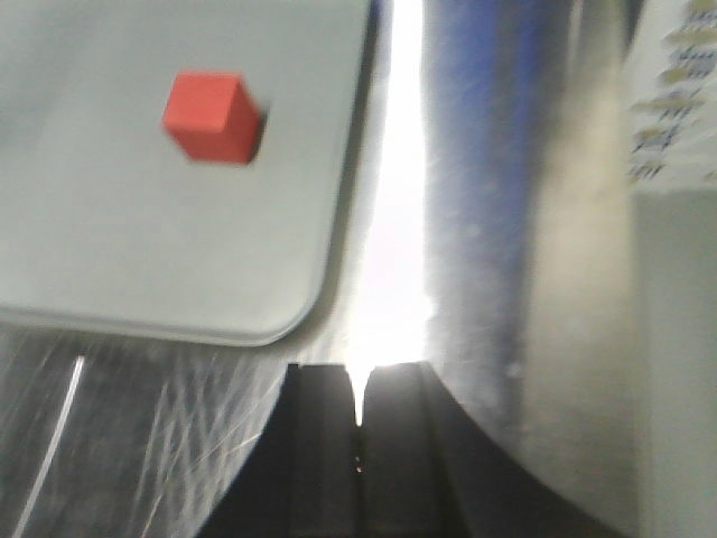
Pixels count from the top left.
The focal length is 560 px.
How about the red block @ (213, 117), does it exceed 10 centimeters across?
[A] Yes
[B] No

[B]

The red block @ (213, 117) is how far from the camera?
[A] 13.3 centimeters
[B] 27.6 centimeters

[B]

